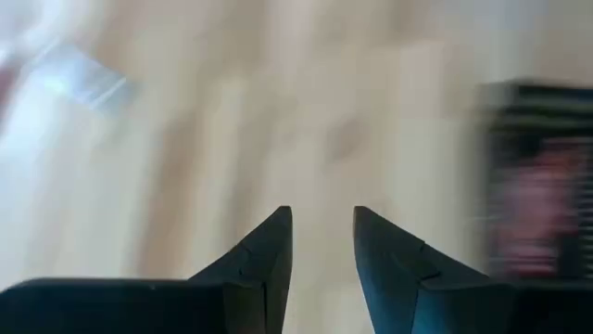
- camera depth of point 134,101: 257 millimetres
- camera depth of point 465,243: 232 millimetres
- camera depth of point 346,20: 274 millimetres
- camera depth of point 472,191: 241 millimetres
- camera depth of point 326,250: 232 millimetres
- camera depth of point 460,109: 256 millimetres
